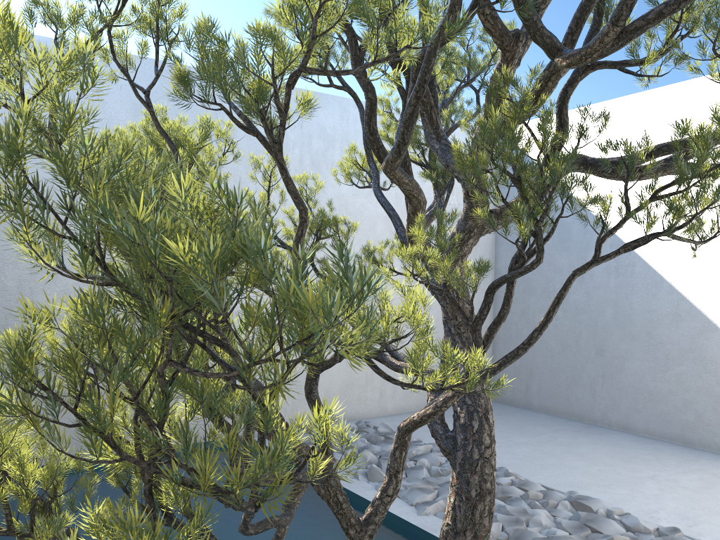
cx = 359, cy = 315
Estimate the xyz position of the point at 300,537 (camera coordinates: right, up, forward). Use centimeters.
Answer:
(-30, -112, 312)

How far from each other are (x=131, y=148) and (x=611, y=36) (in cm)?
106

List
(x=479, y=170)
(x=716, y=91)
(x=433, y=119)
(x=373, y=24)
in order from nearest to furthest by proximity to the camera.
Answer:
(x=373, y=24) < (x=479, y=170) < (x=433, y=119) < (x=716, y=91)

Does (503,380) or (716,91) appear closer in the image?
(503,380)

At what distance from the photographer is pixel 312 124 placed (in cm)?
505

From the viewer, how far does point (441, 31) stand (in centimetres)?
128

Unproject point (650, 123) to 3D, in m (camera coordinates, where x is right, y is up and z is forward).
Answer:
(2.29, 1.51, 4.90)

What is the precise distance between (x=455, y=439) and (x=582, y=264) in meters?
3.79

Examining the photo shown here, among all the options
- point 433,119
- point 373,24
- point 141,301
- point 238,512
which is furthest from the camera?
point 238,512

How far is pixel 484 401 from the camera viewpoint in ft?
7.08

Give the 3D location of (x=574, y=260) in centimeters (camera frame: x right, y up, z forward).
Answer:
(191, 48, 552)

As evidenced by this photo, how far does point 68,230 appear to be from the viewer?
61 cm

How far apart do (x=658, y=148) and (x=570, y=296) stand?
4.07 metres

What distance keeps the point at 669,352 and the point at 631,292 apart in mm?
571

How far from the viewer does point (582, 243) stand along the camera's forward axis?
5.45 m

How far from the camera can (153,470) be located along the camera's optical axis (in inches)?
26.4

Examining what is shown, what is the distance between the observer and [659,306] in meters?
4.88

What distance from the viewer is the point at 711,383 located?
457cm

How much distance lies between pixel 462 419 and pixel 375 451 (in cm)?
242

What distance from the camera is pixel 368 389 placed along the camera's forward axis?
5519 millimetres

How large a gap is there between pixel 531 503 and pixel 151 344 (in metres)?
3.24

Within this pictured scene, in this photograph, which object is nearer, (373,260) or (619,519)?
(373,260)

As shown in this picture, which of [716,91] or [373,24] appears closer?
[373,24]
